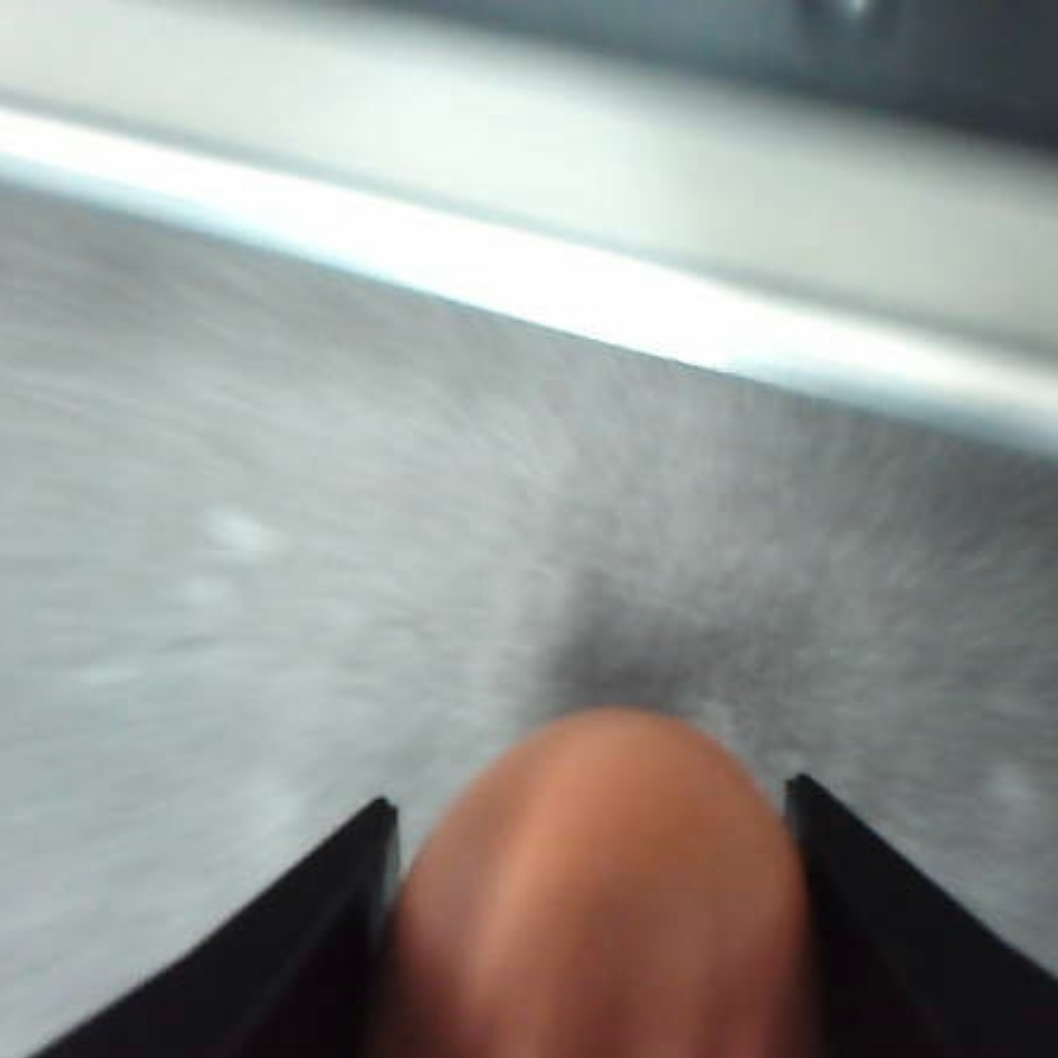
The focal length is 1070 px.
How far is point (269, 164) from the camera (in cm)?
15.6
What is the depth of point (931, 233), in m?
0.159
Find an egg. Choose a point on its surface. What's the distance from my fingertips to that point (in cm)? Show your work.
Where the fingertips would meet: at (591, 822), depth ≈ 12.3 cm
Egg: at (598, 966), depth ≈ 8.0 cm
Forward = object depth - fingertip depth = 8.0 - 12.3 = -4.3 cm
Right of the fingertips ≈ 0.0 cm
Down from the fingertips ≈ 0.0 cm
Straight-line distance = √(forward² + right² + down²) = √((-4.3)² + 0.0² + 0.0²) = 4.3 cm
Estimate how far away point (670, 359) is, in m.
0.165
